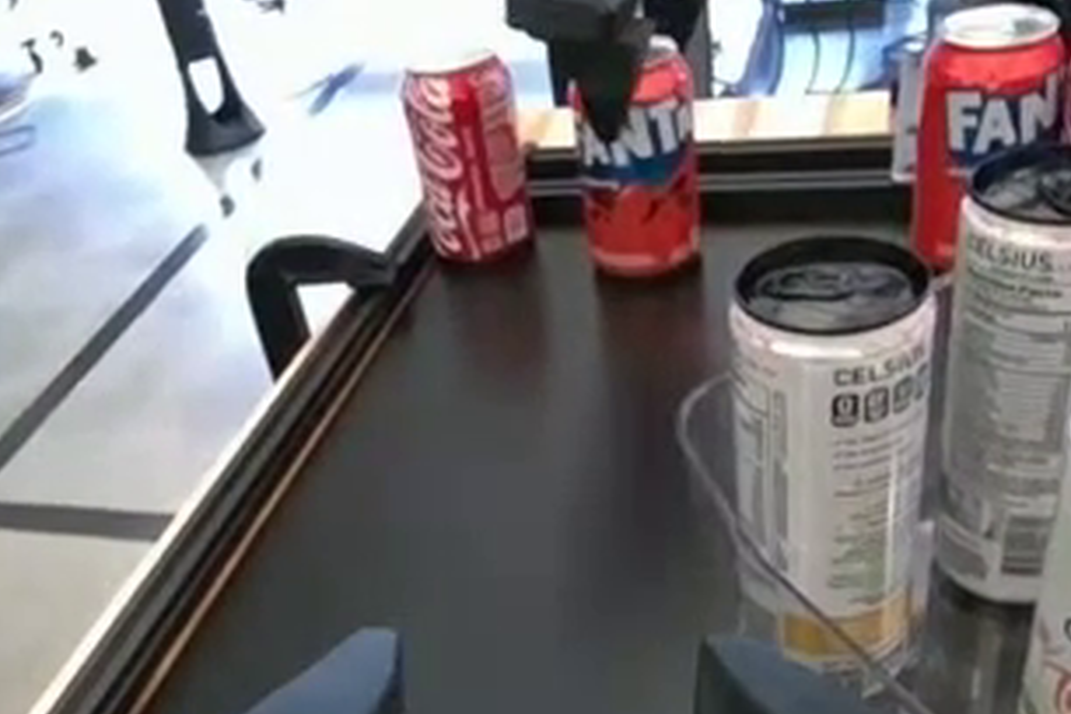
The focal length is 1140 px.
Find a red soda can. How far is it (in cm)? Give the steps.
Position in the image: (460, 106)
Edges: (452, 62), (489, 261)
Span in the image = √((489 - 452)² + (261 - 62)²) = 202 px
True span ≈ 12.3 cm
Depth = focal length × true span / span in the image = 1140 × 12.3 / 202 = 69.4 cm
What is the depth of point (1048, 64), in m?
0.53
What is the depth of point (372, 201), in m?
3.11
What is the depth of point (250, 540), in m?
0.55
